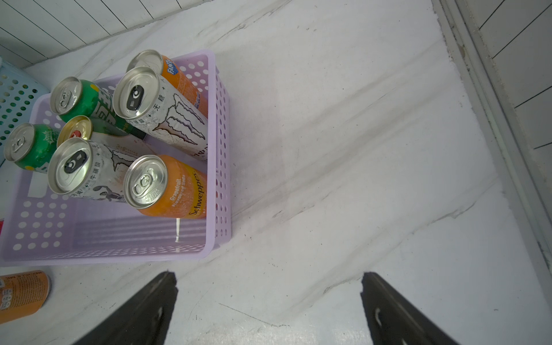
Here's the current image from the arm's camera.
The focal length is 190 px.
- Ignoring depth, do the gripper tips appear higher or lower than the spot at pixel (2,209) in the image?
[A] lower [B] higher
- [A]
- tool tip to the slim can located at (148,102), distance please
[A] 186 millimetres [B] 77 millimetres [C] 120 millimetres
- [A]
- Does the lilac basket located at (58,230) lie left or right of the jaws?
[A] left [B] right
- [A]
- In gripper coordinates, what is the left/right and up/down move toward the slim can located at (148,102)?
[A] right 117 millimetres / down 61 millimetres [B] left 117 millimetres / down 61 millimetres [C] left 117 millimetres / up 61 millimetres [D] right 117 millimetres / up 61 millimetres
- [C]
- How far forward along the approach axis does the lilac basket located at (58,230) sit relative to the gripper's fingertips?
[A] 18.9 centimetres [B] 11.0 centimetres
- [A]
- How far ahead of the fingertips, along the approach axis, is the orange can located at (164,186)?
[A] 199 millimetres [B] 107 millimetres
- [B]
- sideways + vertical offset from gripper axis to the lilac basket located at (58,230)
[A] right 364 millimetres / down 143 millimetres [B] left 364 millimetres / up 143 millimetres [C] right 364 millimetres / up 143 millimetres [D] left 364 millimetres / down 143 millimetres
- [D]
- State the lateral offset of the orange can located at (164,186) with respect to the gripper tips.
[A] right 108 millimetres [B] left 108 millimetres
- [B]
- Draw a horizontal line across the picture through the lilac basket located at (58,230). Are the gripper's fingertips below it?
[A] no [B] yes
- [B]
